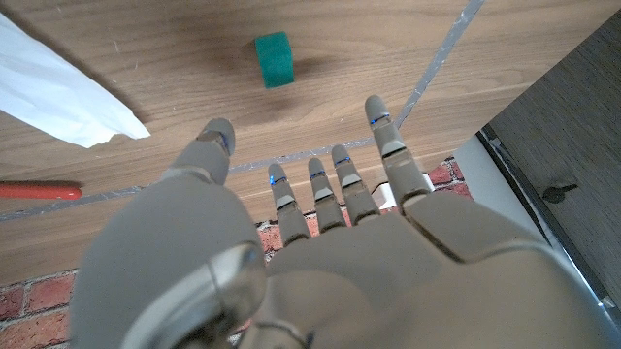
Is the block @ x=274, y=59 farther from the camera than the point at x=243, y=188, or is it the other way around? The point at x=243, y=188 is farther.
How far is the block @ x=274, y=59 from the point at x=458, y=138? About 16.4 inches.
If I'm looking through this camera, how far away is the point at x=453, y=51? The camera is 9.2 inches from the point at x=453, y=51.
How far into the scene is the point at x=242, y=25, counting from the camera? Roughly 6.3 inches.
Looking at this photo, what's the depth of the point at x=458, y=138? 16.7 inches or so.
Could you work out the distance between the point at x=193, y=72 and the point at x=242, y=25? Roughly 2.2 inches in a straight line.
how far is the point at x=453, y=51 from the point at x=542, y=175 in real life Straight line: 59.0 inches.
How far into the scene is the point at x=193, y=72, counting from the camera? It's roughly 7.0 inches from the lens.
